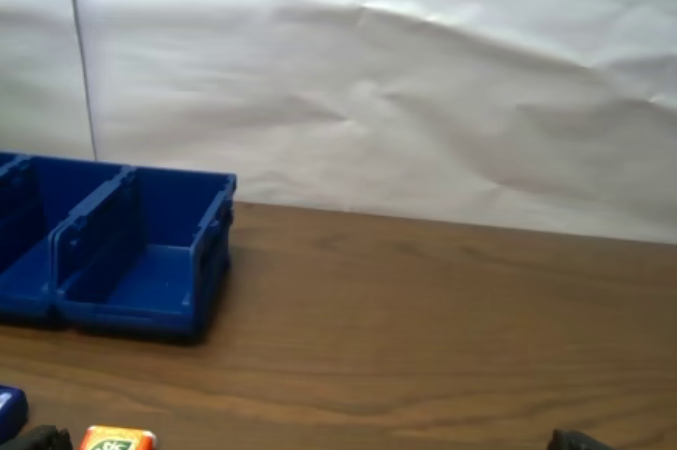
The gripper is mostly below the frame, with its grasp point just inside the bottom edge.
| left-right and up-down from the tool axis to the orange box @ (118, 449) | 0.108 metres to the left and 0.138 metres down |
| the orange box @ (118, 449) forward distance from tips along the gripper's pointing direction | 0.121 metres |
